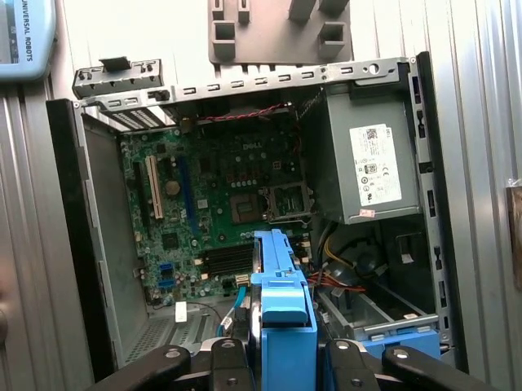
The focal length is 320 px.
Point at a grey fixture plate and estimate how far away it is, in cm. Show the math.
Pixel: (269, 38)
Endpoints: (209, 32), (349, 32)
Span in pixels = 349 - 209 = 140 px
Actual span ≈ 18.9 cm
Distance = focal length * actual span / span in pixels = 320 * 18.9 / 140 = 43.2 cm
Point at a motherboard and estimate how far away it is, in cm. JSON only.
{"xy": [210, 183], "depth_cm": 45.1}
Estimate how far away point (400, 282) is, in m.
0.413
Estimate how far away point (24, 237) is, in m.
0.458
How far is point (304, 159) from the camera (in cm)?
45.7
